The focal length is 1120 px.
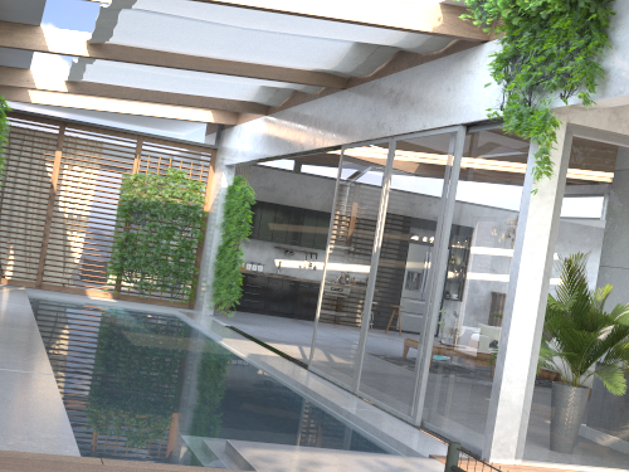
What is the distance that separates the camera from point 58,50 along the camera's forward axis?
12.8 metres

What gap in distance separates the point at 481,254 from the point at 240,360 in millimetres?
5349

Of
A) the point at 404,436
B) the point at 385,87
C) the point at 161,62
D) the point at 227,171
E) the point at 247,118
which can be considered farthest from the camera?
the point at 227,171

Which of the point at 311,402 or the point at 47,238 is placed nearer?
the point at 311,402

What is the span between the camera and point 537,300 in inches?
332

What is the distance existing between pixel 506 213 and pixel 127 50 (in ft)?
19.0

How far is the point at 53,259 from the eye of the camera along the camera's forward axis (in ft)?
67.9

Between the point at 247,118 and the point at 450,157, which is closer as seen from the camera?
the point at 450,157

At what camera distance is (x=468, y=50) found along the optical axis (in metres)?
10.0

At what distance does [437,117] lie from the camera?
10526 mm

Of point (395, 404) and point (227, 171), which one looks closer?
point (395, 404)

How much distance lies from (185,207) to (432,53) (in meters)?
10.8

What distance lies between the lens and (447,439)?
9338 mm

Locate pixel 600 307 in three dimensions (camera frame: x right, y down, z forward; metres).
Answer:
(2.25, 0.56, 8.64)

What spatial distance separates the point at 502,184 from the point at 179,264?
1275cm

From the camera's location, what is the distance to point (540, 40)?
8.36 m

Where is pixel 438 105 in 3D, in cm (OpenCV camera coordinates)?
(117, -124, 1055)

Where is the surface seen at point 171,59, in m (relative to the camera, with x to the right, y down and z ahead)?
(-1.64, -2.04, 13.15)

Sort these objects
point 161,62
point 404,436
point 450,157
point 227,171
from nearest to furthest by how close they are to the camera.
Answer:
1. point 404,436
2. point 450,157
3. point 161,62
4. point 227,171

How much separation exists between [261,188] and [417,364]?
1364 centimetres

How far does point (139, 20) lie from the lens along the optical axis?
11486mm

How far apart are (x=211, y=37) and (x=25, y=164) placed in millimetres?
10160

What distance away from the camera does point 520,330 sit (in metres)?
8.40
